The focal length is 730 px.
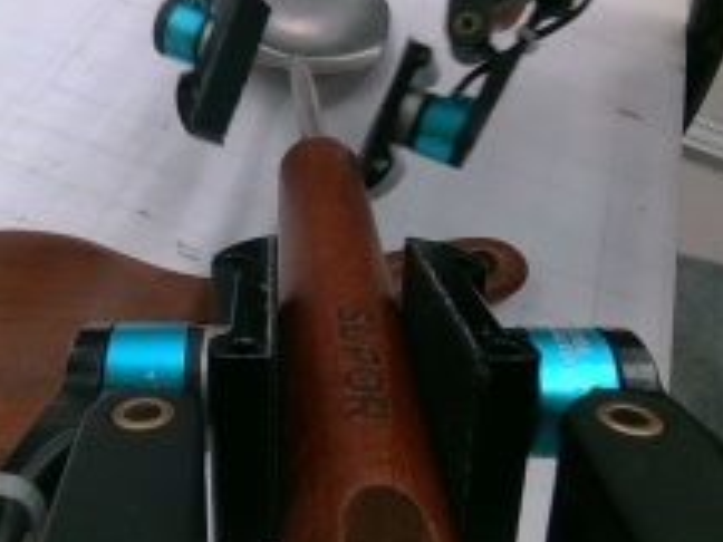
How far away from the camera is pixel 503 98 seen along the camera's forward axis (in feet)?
1.022

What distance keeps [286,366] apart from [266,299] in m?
0.013

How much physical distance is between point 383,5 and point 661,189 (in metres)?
0.138

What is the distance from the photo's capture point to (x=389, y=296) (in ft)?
0.393

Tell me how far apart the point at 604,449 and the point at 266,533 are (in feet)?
0.123

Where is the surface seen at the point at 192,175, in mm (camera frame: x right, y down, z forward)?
(-61, -34, 256)

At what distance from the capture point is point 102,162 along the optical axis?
0.250 metres

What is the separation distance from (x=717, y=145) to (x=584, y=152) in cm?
118.7

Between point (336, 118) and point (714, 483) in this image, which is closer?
point (714, 483)

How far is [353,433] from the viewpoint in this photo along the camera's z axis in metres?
0.084

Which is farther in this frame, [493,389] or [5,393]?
[5,393]

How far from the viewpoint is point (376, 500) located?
79 millimetres

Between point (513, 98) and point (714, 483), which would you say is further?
point (513, 98)

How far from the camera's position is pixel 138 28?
0.953 feet

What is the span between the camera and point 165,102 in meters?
0.272

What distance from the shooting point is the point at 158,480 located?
2.41 inches

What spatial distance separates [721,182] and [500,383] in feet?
4.505

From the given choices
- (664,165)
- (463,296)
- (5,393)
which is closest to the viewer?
(463,296)

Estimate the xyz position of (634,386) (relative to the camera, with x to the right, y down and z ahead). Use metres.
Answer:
(0.030, 0.013, 0.085)

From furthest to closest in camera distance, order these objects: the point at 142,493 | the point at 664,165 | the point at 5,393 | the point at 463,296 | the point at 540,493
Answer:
the point at 664,165 → the point at 540,493 → the point at 5,393 → the point at 463,296 → the point at 142,493

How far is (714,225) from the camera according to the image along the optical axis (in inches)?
49.27

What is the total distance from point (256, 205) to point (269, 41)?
8.3 centimetres

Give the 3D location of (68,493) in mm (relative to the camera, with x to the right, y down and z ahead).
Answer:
(-25, 19, 59)
